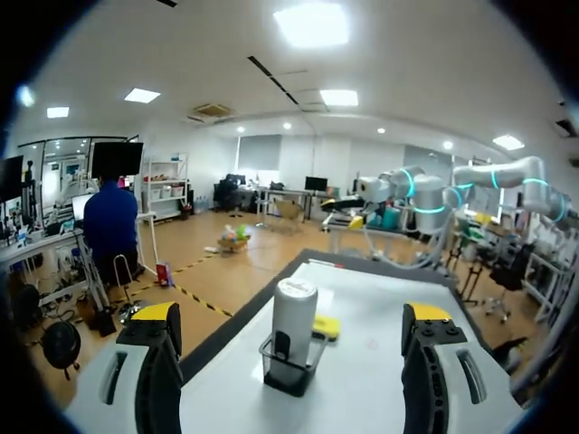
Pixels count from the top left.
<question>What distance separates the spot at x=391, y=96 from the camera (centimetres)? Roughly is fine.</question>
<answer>The spot at x=391, y=96 appears at a camera distance of 224 cm.</answer>
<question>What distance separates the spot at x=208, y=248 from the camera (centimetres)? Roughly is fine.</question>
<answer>The spot at x=208, y=248 appears at a camera distance of 273 cm.</answer>
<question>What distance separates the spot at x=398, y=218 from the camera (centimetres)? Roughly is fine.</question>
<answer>The spot at x=398, y=218 appears at a camera distance of 160 cm.</answer>
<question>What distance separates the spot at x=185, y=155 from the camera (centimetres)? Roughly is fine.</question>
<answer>The spot at x=185, y=155 appears at a camera distance of 426 cm.</answer>
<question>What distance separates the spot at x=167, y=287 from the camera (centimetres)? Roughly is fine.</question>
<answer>The spot at x=167, y=287 appears at a camera distance of 157 cm.</answer>
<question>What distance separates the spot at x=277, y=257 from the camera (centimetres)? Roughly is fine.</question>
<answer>The spot at x=277, y=257 appears at a camera distance of 269 cm.</answer>
